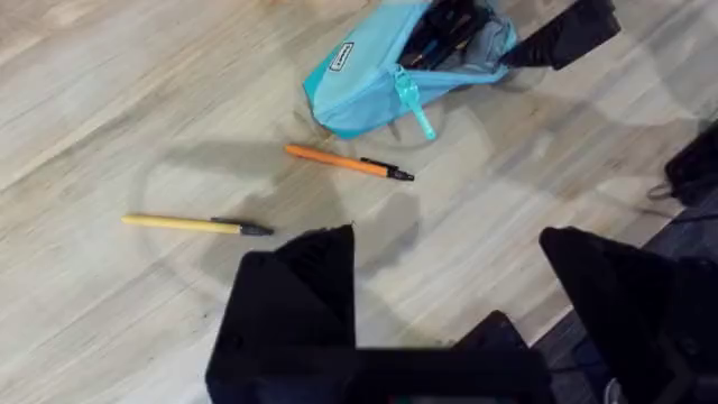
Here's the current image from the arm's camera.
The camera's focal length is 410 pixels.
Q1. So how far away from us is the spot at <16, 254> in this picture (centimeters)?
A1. 38.8

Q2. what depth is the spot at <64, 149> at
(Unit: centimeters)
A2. 39.2

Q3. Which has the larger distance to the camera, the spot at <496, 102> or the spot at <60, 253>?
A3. spot at <496, 102>

